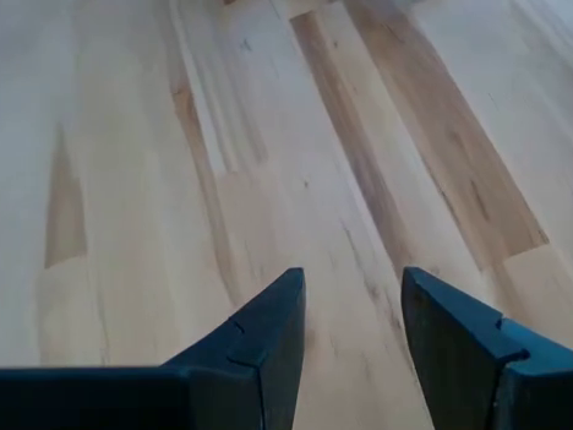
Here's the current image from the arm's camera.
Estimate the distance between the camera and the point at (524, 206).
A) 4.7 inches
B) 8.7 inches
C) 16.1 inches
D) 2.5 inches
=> B
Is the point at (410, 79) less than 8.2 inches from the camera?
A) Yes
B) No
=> B
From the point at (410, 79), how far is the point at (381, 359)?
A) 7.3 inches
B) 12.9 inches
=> A
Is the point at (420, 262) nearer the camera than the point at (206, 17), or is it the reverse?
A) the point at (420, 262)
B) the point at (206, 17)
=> A
